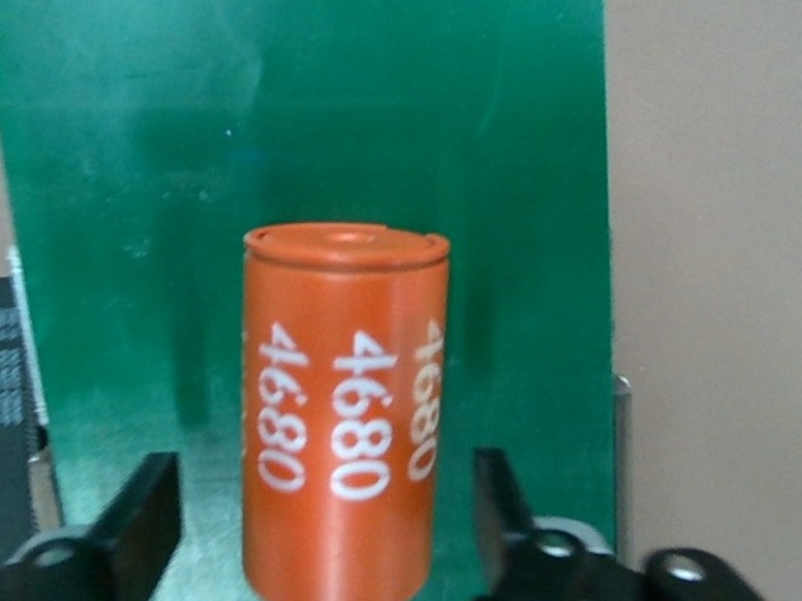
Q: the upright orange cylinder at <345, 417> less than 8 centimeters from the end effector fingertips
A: Yes.
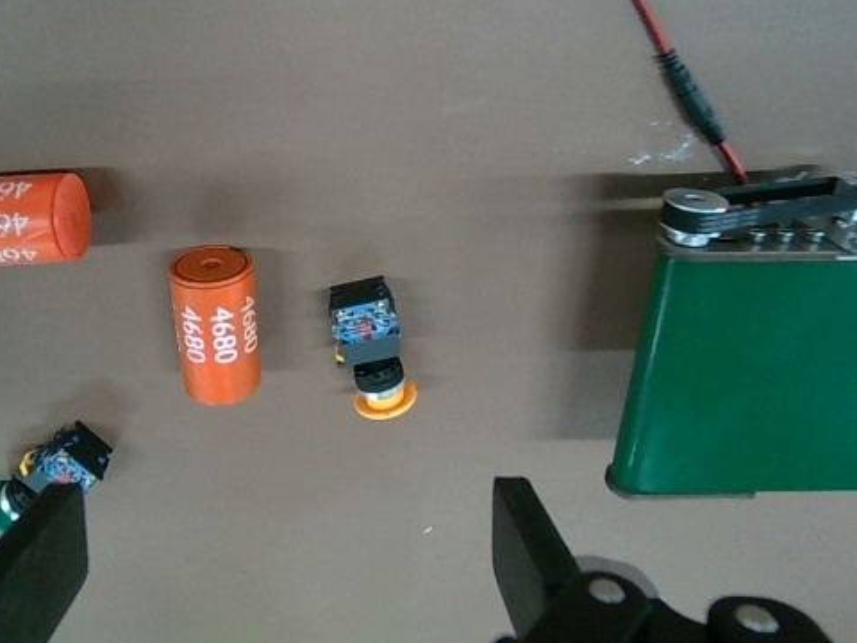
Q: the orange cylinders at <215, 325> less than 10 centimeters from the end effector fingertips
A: No.
